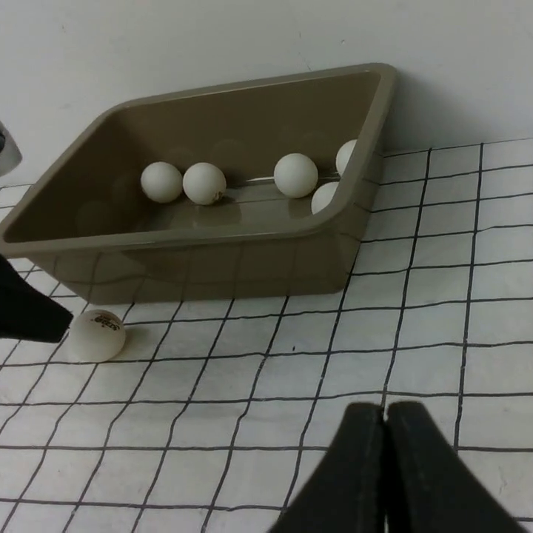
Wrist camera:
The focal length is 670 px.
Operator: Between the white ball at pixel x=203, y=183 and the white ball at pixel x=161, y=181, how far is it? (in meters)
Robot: 0.049
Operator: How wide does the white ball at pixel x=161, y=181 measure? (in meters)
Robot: 0.038
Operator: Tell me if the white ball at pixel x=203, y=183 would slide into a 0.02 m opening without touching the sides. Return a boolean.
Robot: False
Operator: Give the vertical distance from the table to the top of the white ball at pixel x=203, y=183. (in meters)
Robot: 0.039
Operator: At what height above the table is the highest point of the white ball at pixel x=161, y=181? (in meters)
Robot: 0.043
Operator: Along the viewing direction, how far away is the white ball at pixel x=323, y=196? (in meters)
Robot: 0.552
